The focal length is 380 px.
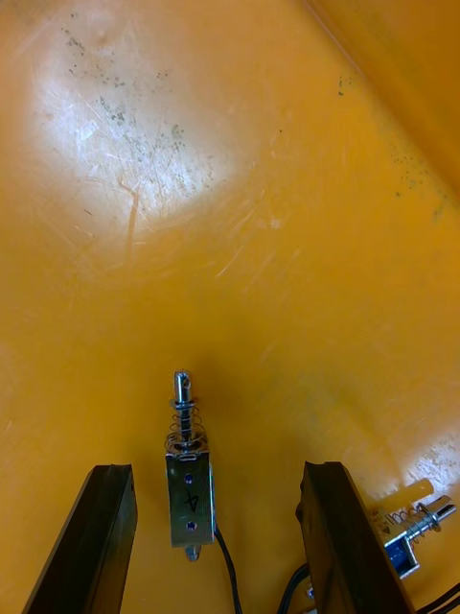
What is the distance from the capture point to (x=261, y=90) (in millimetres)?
119

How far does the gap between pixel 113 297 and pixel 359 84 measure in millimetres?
105

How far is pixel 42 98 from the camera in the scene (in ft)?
0.37

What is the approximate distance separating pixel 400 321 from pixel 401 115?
0.07m

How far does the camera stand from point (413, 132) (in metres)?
0.12

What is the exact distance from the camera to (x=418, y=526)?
12.7cm

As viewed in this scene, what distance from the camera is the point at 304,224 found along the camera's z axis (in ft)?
0.41

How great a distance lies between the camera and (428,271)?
0.13 meters

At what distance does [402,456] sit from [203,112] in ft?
0.45

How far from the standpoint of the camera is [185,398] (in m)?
0.12

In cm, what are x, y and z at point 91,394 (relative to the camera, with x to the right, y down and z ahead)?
(-4.3, 3.2, 12.4)

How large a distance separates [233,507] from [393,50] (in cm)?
15.8

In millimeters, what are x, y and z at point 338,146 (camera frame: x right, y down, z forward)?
(39, -50, 123)

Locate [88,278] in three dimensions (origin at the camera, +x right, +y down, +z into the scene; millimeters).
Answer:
(-42, -6, 120)

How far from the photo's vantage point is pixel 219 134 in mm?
119

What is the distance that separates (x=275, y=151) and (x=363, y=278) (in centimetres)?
5.1

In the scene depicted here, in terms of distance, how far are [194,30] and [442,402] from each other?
0.492 feet

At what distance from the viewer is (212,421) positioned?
0.419 feet
